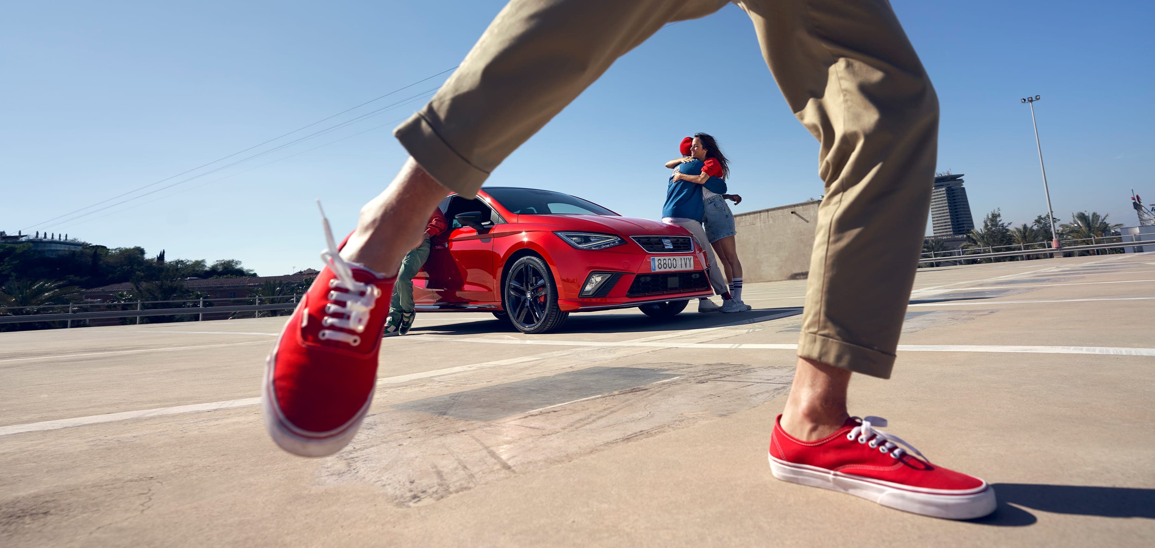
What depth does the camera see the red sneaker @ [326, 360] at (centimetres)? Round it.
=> About 78cm from the camera.
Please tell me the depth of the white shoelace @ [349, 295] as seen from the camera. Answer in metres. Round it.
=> I'd estimate 0.80m.
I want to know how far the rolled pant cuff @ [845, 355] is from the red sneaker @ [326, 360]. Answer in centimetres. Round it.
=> 61cm or so.
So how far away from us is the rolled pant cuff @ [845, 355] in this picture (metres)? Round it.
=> I'd say 0.84m.
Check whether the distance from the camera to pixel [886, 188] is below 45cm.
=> no
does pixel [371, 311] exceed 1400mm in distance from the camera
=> no
